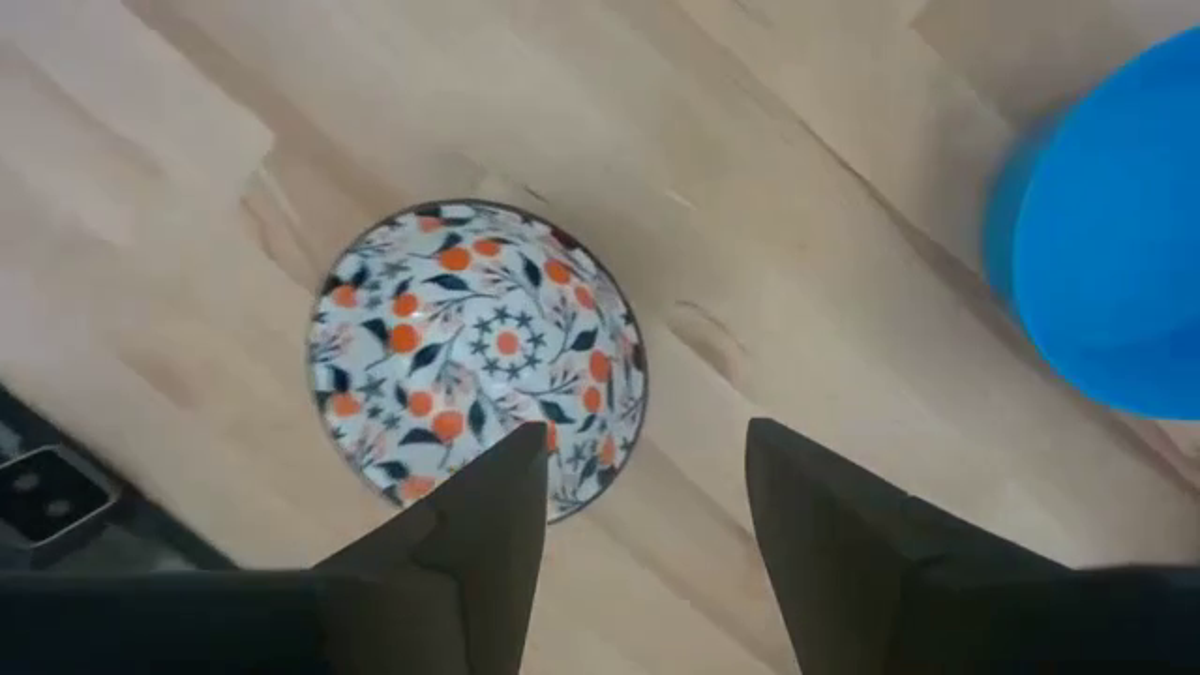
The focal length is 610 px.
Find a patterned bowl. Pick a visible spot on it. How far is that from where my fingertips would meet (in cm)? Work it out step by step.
Where the fingertips would meet: at (652, 444), depth ≈ 10.9 cm
Patterned bowl: at (479, 357), depth ≈ 25.1 cm
Forward = object depth − fingertip depth = 25.1 − 10.9 = 14.2 cm
Right of the fingertips ≈ -5.8 cm
Down from the fingertips ≈ -1.2 cm
Straight-line distance = √(forward² + right² + down²) = √(14.2² + (-5.8)² + (-1.2)²) = 15.4 cm
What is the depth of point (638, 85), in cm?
22.7
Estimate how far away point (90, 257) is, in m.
0.274
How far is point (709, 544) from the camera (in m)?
0.275
